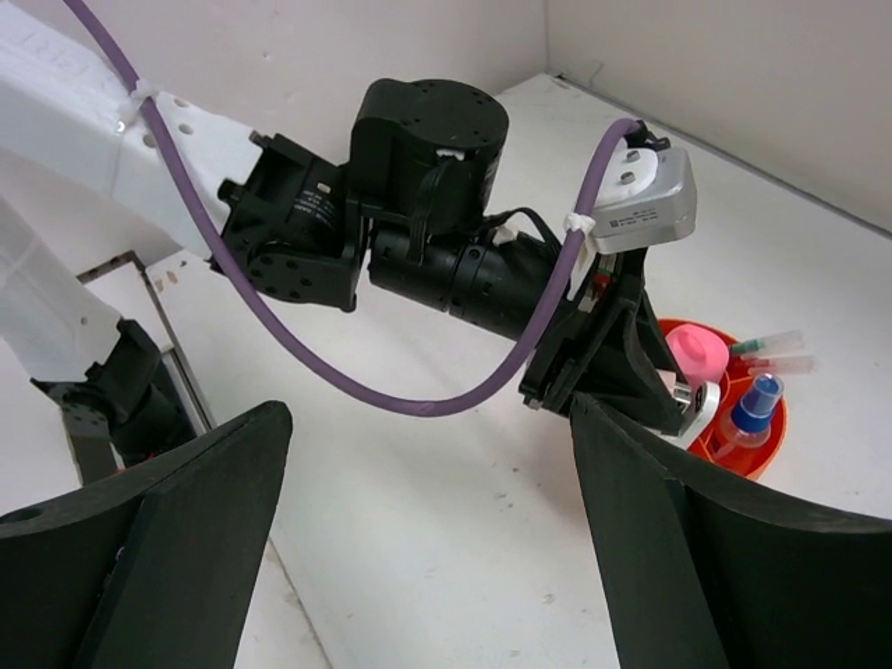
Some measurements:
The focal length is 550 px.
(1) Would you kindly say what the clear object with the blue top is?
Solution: A small plastic bottle
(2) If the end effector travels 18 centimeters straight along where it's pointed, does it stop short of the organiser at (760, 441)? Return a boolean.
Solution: False
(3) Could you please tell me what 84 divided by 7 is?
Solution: It is 12.
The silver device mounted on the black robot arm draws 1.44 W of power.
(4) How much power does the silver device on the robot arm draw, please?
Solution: 1.44 W
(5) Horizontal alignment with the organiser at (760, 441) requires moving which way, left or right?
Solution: Right for the organiser at (760, 441).
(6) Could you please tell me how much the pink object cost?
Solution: Sorry, I can't tell its price from the photo.
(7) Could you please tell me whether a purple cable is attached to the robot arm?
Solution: Yes, a purple cable is attached to the robot arm.
